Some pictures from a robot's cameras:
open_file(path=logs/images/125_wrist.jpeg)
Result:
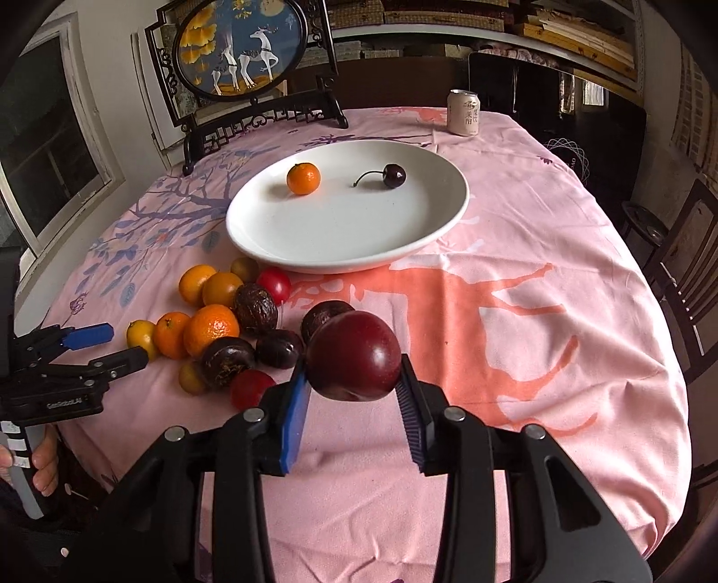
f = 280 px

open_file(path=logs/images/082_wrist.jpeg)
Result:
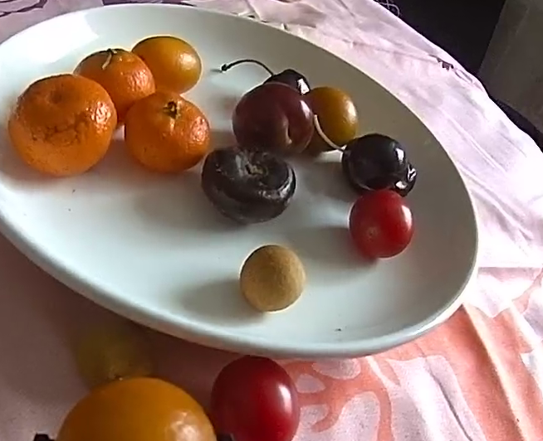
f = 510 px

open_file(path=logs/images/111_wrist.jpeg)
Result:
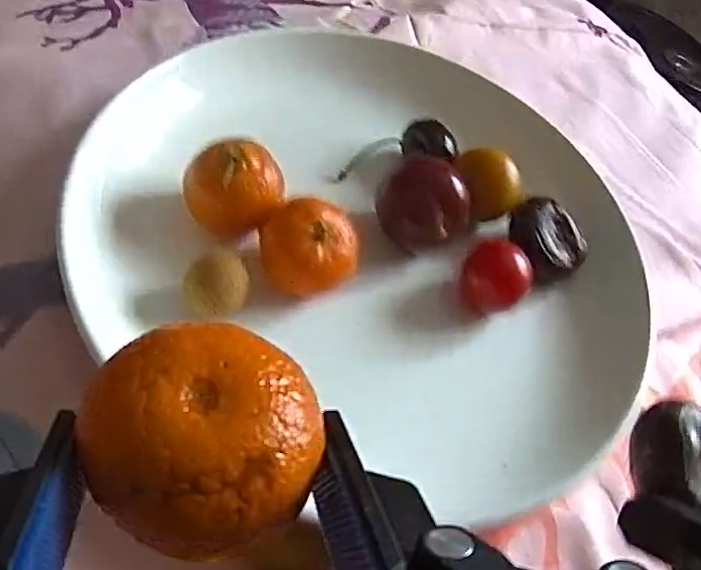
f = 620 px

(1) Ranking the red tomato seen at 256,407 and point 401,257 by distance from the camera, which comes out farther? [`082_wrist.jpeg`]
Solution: Point 401,257
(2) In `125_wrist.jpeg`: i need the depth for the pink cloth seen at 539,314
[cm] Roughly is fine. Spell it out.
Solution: Seventeen centimetres
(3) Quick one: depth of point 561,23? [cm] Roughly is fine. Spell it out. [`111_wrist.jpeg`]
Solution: Forty-five centimetres
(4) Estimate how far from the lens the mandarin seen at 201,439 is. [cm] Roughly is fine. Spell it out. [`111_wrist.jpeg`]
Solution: Nine centimetres
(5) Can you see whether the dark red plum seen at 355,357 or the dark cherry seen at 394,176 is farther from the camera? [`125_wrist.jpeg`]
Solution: The dark cherry
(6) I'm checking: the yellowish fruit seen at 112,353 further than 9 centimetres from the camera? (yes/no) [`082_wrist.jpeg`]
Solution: Yes
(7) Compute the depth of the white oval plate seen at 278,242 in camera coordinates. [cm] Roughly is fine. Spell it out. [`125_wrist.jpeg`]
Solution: Twenty-six centimetres
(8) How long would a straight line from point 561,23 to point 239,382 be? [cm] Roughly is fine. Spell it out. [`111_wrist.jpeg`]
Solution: Forty-six centimetres
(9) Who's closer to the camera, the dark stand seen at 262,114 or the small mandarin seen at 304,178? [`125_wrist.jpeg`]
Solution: The small mandarin
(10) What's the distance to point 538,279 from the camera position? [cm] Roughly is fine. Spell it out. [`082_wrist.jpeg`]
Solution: Twenty-nine centimetres
